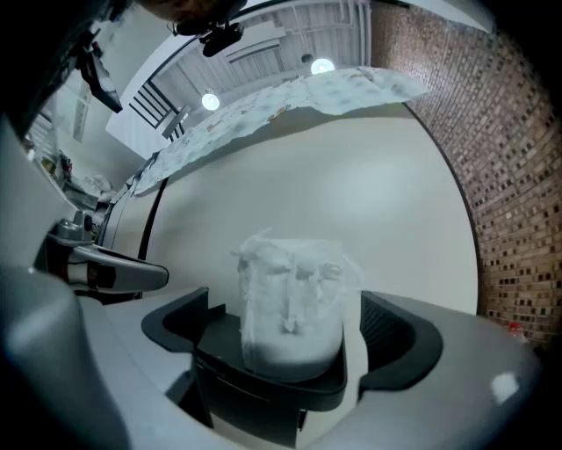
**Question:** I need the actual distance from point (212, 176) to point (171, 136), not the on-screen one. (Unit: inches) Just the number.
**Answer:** 128.0

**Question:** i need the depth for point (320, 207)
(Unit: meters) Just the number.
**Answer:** 0.187

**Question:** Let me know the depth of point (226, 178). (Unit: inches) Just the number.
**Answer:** 11.5

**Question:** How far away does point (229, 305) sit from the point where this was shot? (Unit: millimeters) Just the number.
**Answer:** 185

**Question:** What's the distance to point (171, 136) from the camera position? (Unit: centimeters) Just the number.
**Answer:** 202.8

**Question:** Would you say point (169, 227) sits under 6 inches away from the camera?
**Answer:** No.

